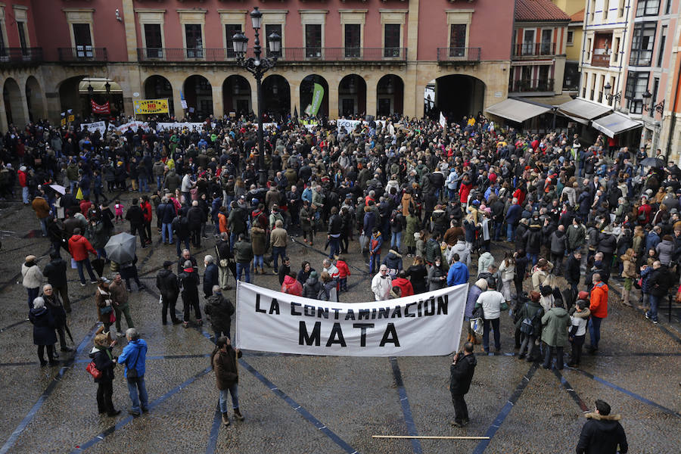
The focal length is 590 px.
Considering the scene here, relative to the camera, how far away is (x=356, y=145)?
80.9 ft

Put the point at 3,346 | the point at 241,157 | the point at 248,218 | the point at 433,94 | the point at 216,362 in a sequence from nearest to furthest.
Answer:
the point at 216,362
the point at 3,346
the point at 248,218
the point at 241,157
the point at 433,94

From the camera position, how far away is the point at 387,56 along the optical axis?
40.2 meters

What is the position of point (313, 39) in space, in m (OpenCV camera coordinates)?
(-1.81, -12.64, 39.97)

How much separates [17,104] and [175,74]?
976 cm

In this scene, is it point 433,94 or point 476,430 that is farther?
point 433,94

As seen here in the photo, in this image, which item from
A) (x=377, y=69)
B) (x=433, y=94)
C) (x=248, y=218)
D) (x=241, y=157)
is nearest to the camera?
(x=248, y=218)

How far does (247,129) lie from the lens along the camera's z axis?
100 ft

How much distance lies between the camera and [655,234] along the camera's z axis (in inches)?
542

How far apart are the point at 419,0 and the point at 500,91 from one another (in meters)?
8.20

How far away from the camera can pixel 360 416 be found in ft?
29.1

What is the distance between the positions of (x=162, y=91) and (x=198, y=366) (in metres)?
37.8

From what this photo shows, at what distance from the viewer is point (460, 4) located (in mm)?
39344

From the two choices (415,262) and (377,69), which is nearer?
(415,262)

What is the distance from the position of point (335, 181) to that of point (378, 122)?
13.3m

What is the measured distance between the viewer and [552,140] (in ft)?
87.3

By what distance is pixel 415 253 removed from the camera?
15633 mm

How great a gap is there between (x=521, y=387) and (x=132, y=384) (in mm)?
6077

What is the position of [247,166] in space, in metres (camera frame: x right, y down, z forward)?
(-3.31, -2.18, 21.16)

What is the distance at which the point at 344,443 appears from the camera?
8.28 m

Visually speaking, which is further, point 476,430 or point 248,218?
point 248,218

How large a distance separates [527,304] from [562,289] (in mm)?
4180

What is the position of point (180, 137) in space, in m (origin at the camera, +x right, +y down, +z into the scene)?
(-7.55, -4.23, 27.94)
